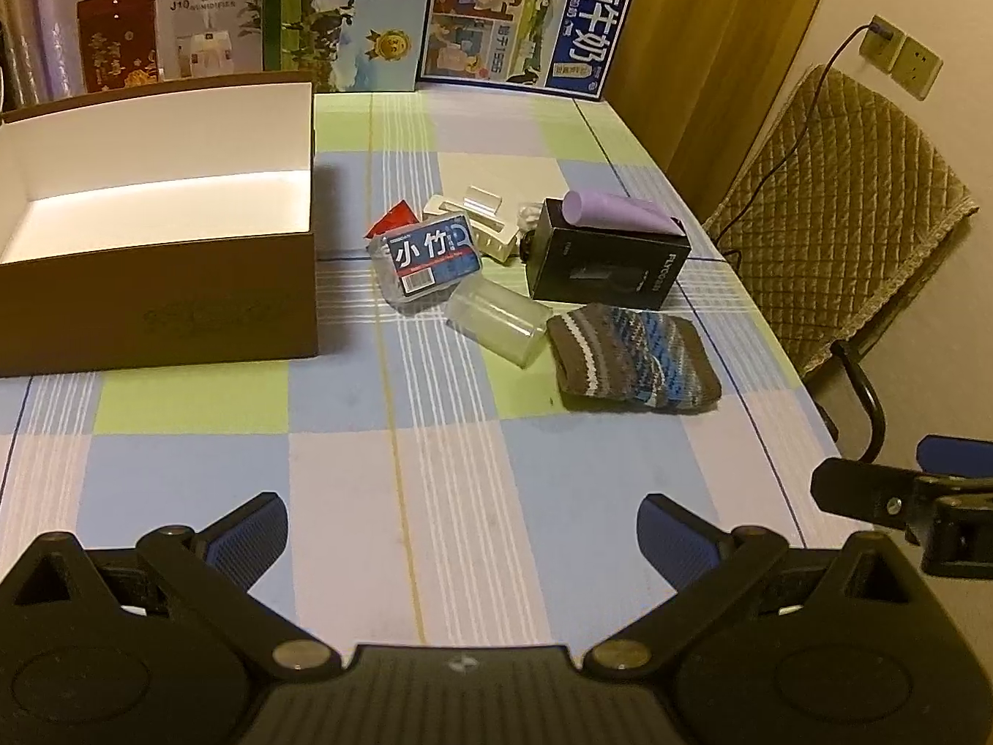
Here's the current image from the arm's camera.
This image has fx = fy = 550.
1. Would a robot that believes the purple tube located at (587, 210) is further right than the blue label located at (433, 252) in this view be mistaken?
no
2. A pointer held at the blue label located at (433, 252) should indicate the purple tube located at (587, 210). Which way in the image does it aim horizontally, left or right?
right
